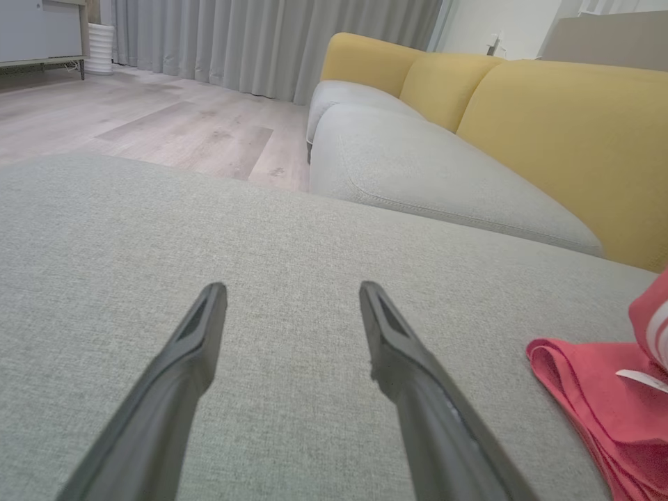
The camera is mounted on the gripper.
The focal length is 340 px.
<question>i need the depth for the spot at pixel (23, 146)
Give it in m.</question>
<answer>1.164</answer>
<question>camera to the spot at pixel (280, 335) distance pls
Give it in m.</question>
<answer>0.206</answer>
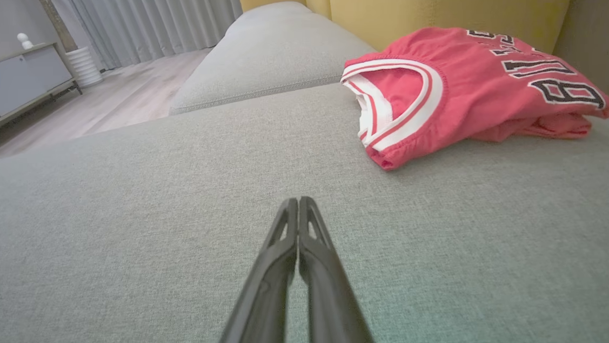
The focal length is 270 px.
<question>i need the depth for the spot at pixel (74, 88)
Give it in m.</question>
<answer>2.732</answer>
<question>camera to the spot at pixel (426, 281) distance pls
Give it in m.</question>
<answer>0.151</answer>
